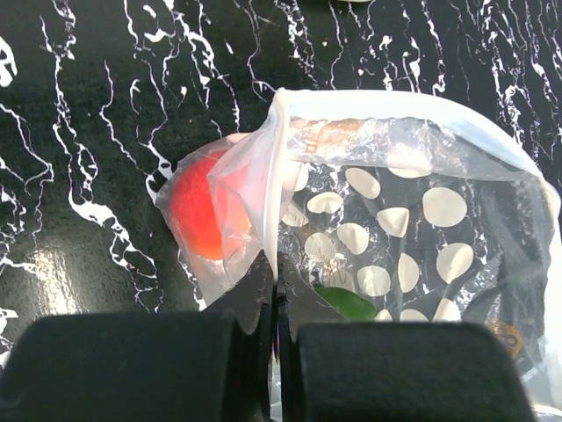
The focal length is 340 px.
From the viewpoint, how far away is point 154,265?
273 mm

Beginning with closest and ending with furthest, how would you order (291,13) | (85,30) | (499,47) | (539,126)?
(85,30) → (291,13) → (499,47) → (539,126)

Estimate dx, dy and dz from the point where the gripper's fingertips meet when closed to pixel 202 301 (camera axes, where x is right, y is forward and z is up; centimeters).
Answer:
(-6.5, 13.8, -5.4)

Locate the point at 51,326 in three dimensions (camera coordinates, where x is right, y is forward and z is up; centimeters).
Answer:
(-2.3, 3.4, -1.1)

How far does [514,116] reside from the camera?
0.469 m

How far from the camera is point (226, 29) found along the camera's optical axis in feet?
0.998

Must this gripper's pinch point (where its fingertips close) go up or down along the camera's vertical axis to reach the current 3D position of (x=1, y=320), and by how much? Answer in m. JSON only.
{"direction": "down", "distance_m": 0.053}

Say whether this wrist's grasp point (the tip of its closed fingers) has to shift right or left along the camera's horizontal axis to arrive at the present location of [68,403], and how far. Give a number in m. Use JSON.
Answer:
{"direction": "left", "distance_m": 0.017}

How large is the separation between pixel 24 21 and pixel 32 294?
0.637 ft

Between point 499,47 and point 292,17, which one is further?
point 499,47

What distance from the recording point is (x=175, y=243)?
0.917ft

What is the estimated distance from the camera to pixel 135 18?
0.273 m

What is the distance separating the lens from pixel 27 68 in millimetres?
243

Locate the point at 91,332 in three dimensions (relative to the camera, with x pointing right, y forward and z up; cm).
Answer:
(-1.9, 3.4, -1.2)

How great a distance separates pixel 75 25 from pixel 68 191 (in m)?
0.126

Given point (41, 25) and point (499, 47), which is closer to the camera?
point (41, 25)

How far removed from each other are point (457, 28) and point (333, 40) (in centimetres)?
19.3

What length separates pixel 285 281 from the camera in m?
0.109

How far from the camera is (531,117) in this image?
1.590ft

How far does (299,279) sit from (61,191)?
0.717 ft

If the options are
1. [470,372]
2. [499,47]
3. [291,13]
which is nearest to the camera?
[470,372]

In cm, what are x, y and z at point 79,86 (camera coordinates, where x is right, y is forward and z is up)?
(-15.3, 25.5, 9.6)

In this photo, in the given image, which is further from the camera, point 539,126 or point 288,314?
point 539,126

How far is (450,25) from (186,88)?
34.5 cm

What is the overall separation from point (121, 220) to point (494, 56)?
50.3cm

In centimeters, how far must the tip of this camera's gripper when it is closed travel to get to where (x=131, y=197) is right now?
16.9

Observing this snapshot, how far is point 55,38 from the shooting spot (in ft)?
0.821
